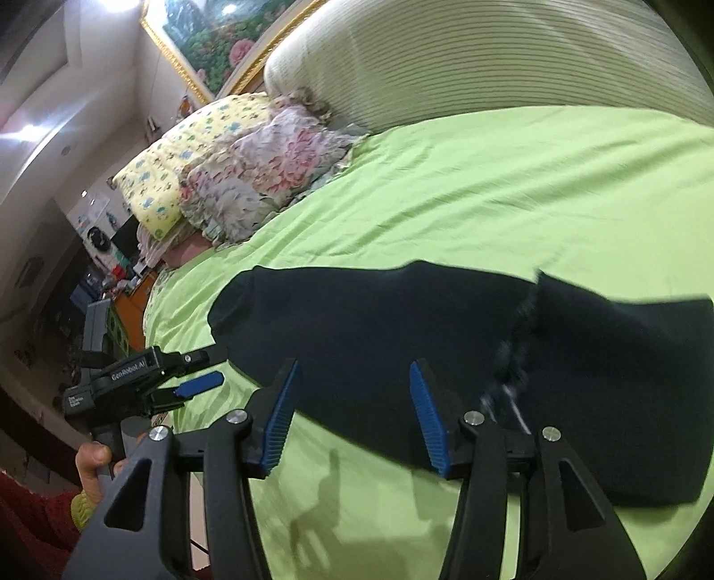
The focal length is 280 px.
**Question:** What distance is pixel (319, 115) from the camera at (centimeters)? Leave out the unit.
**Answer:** 54.3

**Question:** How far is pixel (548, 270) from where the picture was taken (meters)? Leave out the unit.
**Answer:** 0.178

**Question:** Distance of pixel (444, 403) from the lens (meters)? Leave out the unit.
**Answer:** 0.083

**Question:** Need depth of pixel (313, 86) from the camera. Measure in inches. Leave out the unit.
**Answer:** 19.3

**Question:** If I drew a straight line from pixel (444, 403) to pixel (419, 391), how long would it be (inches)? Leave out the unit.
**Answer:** 0.6

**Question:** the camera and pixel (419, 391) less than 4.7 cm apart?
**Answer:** No.

